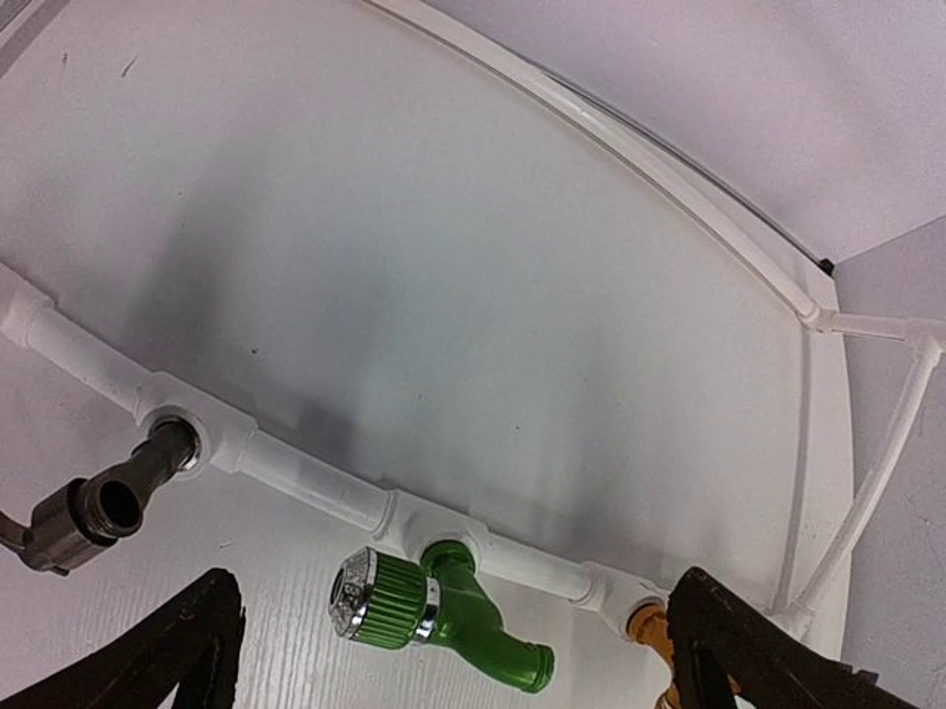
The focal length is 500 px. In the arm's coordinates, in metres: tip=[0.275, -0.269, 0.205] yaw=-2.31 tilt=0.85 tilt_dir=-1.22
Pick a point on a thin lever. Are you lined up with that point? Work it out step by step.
Thin lever: at (96, 510)
Spot straight below the gripper: (297, 525)
Offset right in the image ≈ -0.085 m
Offset up in the image ≈ 0.010 m
Image right, in the arm's axes = (cos(yaw), sin(yaw)) = (cos(-2.31), sin(-2.31)) = (-0.674, -0.739)
Image up, in the arm's axes = (-sin(yaw), cos(yaw)) = (0.739, -0.674)
Move = offset right × image right + offset up × image up = -0.085 × (-0.674, -0.739) + 0.010 × (0.739, -0.674) = (0.065, 0.056) m
New position = tip + move = (0.275, -0.269) + (0.065, 0.056) = (0.340, -0.213) m
Length of the move = √(0.065² + 0.056²) = 0.086 m
Lined up (within 0.02 m)? 0.086 ≥ 0.02, so no
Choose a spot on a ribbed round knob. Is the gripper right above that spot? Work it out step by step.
Ribbed round knob: at (388, 600)
Spot straight below the gripper: (297, 525)
Offset right in the image ≈ 0.011 m
Offset up in the image ≈ -0.018 m
Image right, in the arm's axes = (cos(yaw), sin(yaw)) = (cos(-2.31), sin(-2.31)) = (-0.674, -0.739)
Image up, in the arm's axes = (-sin(yaw), cos(yaw)) = (0.739, -0.674)
Move = offset right × image right + offset up × image up = 0.011 × (-0.674, -0.739) + (-0.018) × (0.739, -0.674) = (-0.021, 0.004) m
New position = tip + move = (0.275, -0.269) + (-0.021, 0.004) = (0.254, -0.265) m
Length of the move = √((-0.021)² + 0.004²) = 0.021 m
Lined up (within 0.02 m)? 0.021 ≥ 0.02, so no
